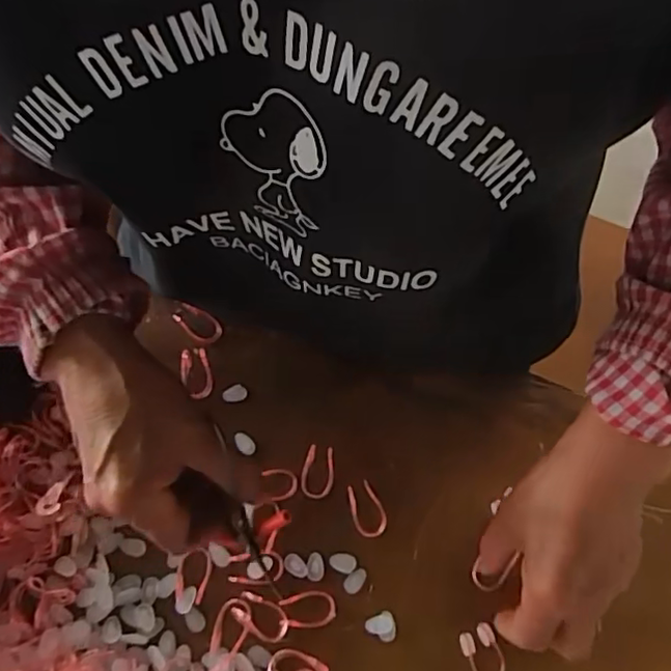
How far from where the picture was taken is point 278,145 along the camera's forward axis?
208 mm

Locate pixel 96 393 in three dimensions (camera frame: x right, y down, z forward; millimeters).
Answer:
(-117, 29, 307)

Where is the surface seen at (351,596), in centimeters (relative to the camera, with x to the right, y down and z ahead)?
(1.1, 17.1, 39.9)

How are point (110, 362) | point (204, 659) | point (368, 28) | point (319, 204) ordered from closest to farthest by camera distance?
point (368, 28)
point (319, 204)
point (110, 362)
point (204, 659)

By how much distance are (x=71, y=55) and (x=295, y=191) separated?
0.261 feet

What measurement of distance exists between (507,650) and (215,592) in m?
0.192

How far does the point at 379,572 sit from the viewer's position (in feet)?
1.321

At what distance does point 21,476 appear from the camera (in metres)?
0.420

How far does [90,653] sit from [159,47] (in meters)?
0.358

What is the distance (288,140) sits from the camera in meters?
0.204

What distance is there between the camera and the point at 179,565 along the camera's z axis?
0.408 metres

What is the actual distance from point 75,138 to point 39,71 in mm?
25

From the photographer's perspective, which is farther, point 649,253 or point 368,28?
point 649,253

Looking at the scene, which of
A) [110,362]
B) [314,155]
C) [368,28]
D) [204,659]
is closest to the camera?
[368,28]

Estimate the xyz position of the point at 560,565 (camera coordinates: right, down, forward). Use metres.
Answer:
(0.117, 0.119, 0.313)

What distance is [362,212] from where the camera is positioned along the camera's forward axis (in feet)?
0.725

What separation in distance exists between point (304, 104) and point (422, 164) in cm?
4.1

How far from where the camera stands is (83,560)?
408 mm

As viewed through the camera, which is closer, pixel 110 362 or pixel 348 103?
pixel 348 103

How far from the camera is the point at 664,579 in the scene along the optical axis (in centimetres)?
39.6

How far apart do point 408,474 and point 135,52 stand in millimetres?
317

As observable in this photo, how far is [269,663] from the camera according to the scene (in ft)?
1.270

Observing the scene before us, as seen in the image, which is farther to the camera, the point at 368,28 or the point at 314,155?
the point at 314,155
